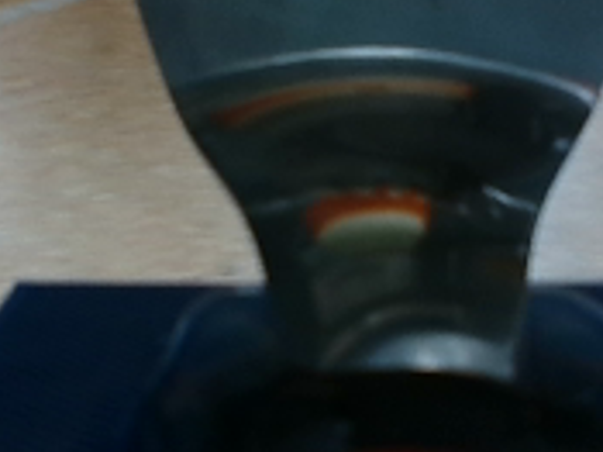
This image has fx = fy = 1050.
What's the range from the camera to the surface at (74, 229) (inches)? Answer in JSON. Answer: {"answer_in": 10.2}
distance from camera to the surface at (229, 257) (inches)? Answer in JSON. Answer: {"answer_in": 10.4}
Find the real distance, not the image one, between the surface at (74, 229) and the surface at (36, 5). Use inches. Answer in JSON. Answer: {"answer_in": 2.1}
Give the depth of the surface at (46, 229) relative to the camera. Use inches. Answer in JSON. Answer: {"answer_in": 10.1}
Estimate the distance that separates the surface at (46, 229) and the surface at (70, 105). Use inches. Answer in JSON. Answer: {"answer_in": 1.2}
